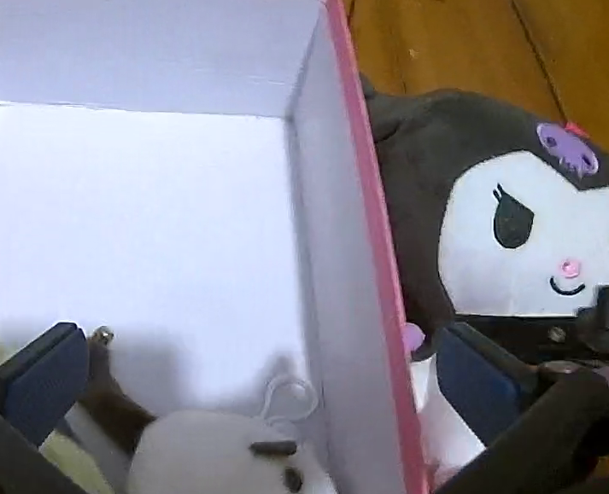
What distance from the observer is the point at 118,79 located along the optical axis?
0.35m

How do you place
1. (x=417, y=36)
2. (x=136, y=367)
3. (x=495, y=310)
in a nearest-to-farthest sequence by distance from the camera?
1. (x=495, y=310)
2. (x=136, y=367)
3. (x=417, y=36)

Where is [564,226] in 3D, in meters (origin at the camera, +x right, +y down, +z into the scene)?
(0.109, -0.007, 0.252)

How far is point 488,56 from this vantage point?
0.47m

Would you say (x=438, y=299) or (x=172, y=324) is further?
(x=172, y=324)

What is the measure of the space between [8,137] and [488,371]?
0.31 meters

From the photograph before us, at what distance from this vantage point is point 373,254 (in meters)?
0.24

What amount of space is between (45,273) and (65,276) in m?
0.01

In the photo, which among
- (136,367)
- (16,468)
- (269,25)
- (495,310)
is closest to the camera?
(16,468)

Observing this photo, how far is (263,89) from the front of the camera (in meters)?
0.37

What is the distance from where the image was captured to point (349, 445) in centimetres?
25.5

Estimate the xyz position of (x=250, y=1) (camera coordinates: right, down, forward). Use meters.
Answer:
(-0.027, -0.129, 0.315)

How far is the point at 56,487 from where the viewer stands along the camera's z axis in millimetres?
68

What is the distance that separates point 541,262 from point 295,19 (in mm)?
182

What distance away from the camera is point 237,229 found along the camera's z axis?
340 millimetres

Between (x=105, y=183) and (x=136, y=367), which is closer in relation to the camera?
(x=136, y=367)

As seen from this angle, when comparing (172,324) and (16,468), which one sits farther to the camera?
(172,324)

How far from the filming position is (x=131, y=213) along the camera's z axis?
33.0cm

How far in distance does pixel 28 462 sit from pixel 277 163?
305 millimetres

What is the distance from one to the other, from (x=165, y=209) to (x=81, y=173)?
53 millimetres

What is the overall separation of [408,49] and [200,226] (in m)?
0.23

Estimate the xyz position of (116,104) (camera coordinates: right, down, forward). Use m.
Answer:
(-0.112, -0.084, 0.360)

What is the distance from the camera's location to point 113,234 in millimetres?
323
